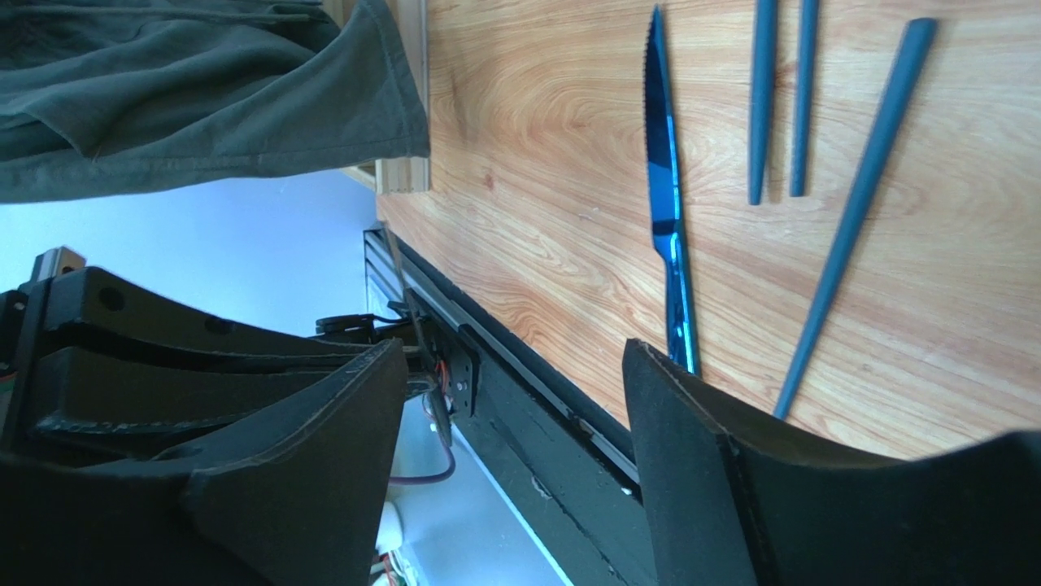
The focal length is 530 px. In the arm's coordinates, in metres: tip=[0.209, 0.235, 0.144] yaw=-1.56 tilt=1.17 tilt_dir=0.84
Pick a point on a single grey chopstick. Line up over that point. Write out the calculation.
Single grey chopstick: at (855, 207)
Spot straight below the gripper: (796, 297)
Error right in the picture ≈ 0.021 m
Error up in the picture ≈ 0.037 m
Picture right, in the arm's axes = (cos(yaw), sin(yaw)) = (cos(-1.56), sin(-1.56)) = (0.011, -1.000)
Picture up, in the arm's axes = (-sin(yaw), cos(yaw)) = (1.000, 0.011)
Move = error right × picture right + error up × picture up = 0.021 × (0.011, -1.000) + 0.037 × (1.000, 0.011) = (0.037, -0.021) m
Target = tip + move = (0.209, 0.235) + (0.037, -0.021) = (0.246, 0.214) m
Distance to move = √(0.037² + (-0.021)²) = 0.043 m
Lined up before the move (within 0.02 m)? 0.043 ≥ 0.02, so no
